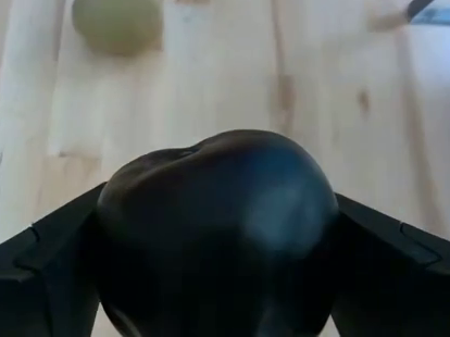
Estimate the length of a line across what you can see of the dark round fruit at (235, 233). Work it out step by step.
Real size ≈ 5.2 cm
Edge pixels: (94, 233), (334, 233)
Size in the image = 334 - 94 = 240 px
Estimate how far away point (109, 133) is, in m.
0.281
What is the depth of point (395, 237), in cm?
6.8
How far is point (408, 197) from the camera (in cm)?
27.6
